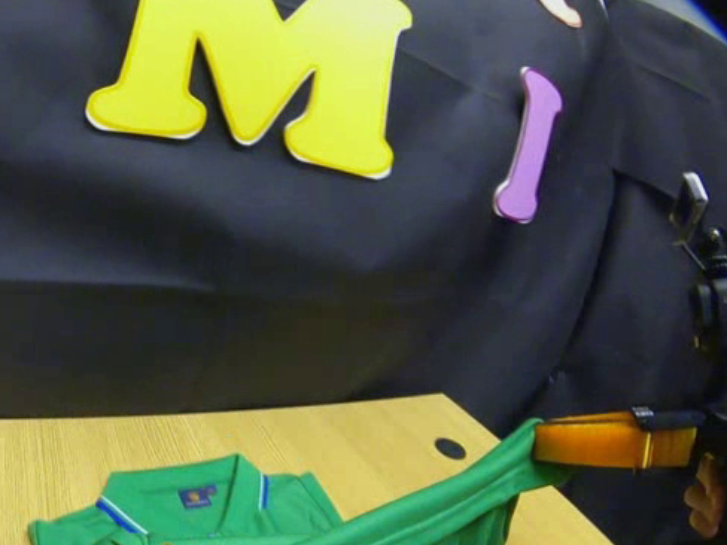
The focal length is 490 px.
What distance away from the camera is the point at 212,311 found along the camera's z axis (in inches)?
18.35

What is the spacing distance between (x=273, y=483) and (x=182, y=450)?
4.07 inches

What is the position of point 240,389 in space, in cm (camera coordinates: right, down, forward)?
(-14.3, 15.7, 53.5)

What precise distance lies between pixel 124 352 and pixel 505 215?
57.3 centimetres

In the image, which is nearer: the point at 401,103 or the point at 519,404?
the point at 401,103

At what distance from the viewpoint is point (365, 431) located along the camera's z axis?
23.31 inches

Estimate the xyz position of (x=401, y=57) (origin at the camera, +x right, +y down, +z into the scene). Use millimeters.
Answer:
(77, -294, 536)

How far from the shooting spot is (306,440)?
1.735 ft

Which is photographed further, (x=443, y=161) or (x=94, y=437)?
(x=443, y=161)

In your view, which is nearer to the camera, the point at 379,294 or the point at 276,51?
the point at 276,51

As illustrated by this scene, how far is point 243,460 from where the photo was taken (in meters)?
0.428

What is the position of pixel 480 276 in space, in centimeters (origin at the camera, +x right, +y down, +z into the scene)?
(18.3, -0.1, 72.6)

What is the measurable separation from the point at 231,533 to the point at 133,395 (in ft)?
0.681

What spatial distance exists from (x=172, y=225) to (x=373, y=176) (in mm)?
243

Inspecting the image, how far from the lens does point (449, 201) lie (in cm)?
64.6

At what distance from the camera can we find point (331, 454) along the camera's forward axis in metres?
0.515

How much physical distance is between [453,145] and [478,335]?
0.336 m

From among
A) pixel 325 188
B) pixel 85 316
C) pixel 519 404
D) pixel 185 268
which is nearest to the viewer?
pixel 85 316

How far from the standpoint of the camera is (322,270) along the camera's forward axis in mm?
536

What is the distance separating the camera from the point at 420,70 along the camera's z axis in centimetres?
56.1

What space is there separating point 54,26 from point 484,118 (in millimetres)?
553

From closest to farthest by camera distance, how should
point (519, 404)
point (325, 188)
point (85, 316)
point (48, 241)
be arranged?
point (48, 241) → point (85, 316) → point (325, 188) → point (519, 404)

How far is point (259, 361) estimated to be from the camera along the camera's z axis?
53.5 cm
